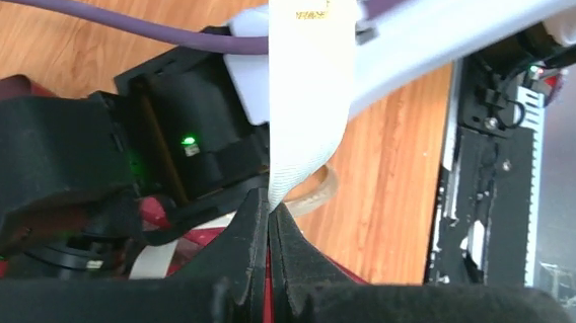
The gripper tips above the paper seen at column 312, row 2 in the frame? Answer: no
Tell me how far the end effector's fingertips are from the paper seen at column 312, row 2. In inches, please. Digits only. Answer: 2.7
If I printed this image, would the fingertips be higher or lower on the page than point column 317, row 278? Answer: higher
